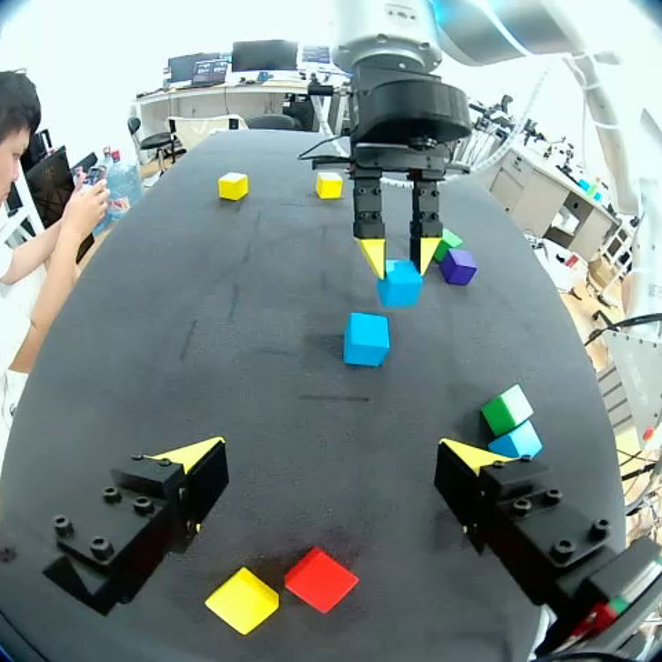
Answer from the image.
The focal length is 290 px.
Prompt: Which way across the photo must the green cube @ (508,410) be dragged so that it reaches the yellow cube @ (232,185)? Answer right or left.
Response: left

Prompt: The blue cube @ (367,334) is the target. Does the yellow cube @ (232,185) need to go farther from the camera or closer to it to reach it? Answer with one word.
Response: closer

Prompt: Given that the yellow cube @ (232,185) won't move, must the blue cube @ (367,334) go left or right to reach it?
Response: left

